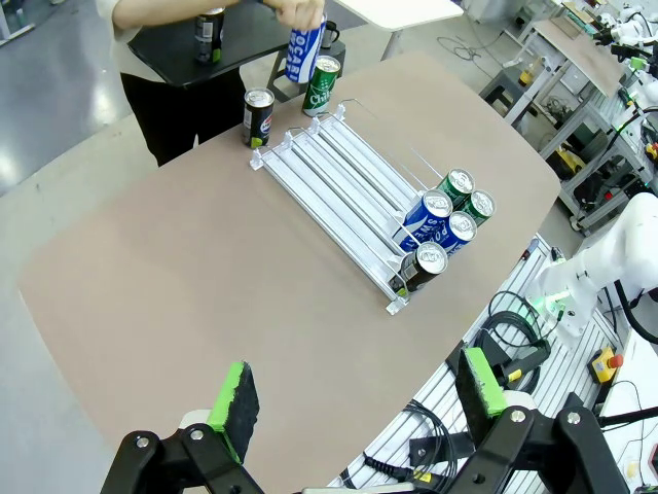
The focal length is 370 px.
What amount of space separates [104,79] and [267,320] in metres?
2.053

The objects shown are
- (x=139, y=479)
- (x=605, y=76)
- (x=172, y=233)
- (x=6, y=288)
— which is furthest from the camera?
(x=605, y=76)

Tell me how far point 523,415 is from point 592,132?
9.553 feet

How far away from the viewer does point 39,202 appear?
1.365 m

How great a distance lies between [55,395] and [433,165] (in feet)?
4.948

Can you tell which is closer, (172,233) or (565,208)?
(172,233)

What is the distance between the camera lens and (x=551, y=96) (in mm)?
2779

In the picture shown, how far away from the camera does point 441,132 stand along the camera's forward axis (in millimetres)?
844

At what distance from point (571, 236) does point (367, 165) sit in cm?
204.6

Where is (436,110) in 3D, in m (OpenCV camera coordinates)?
(0.275, -0.357, 0.874)

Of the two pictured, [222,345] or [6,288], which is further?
[6,288]

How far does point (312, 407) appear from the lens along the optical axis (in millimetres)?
529

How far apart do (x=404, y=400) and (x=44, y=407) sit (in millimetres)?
1356

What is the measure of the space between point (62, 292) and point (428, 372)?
0.625 metres

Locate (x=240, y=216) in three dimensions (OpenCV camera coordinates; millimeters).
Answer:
(-151, -60, 626)

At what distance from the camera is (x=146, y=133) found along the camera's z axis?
981 millimetres

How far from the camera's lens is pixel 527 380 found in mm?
777

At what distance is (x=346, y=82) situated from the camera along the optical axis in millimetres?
833

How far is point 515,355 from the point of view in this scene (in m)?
0.809

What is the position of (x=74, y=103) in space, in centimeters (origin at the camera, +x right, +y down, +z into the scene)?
(-143.3, -83.6, 164.4)

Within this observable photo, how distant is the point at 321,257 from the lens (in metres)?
0.632

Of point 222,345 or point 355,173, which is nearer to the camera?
point 222,345

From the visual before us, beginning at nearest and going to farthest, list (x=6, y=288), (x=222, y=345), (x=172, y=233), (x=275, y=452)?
(x=275, y=452) < (x=222, y=345) < (x=172, y=233) < (x=6, y=288)
